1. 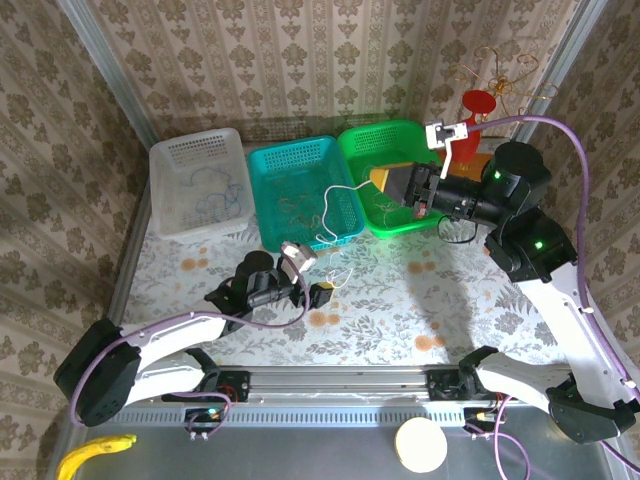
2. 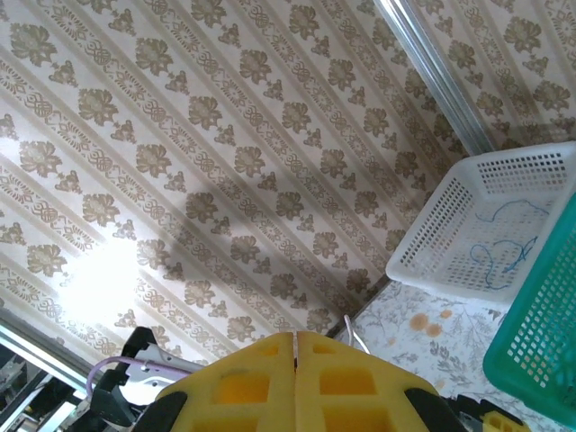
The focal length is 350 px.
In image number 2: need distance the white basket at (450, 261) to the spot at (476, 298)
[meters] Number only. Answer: 0.218
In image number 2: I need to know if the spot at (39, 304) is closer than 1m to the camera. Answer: yes
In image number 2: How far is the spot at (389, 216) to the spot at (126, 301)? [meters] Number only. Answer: 0.638
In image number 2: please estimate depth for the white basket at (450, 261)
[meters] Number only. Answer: 0.739
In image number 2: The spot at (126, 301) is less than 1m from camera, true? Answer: yes
